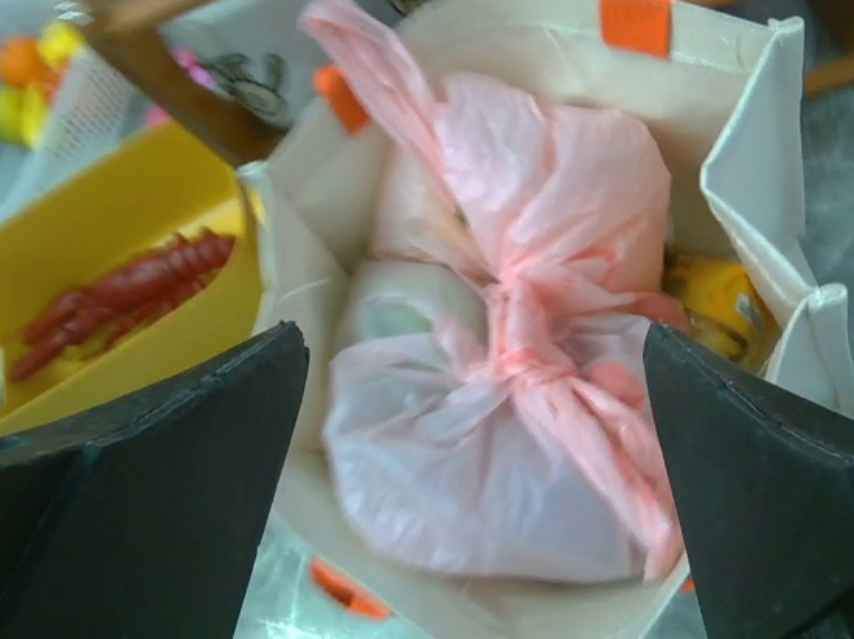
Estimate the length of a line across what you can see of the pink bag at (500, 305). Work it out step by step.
True span ~ 23.6 cm
Endpoints: (488, 78), (516, 575)
Span in the image = sqrt((516 - 488)**2 + (575 - 78)**2) = 498 px
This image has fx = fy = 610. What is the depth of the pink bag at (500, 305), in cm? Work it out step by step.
Distance = focal length * true span / span in the image = 610 * 23.6 / 498 = 28.9 cm
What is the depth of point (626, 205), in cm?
31.3
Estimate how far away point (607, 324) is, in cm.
31.2
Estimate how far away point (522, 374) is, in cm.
27.6
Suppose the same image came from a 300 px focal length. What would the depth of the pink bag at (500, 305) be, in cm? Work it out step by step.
Distance = focal length * true span / span in the image = 300 * 23.6 / 498 = 14.2 cm
